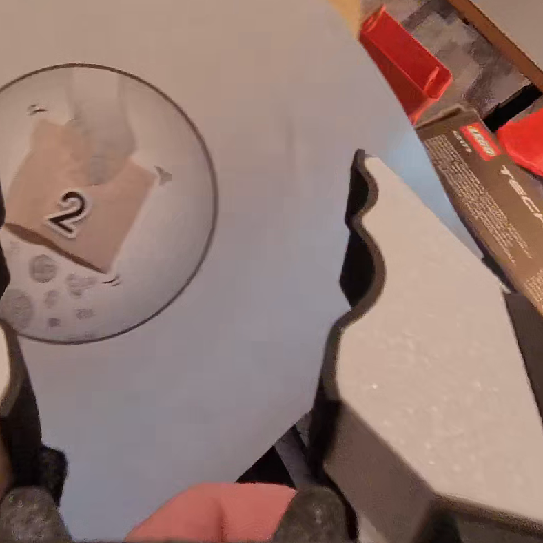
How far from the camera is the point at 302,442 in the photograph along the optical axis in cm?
35.9

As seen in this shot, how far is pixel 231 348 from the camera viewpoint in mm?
188

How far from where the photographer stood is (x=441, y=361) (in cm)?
8.4

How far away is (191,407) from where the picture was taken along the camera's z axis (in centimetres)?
19.0

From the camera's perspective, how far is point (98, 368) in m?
0.173

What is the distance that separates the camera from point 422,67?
2304mm

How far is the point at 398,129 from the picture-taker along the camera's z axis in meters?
0.185
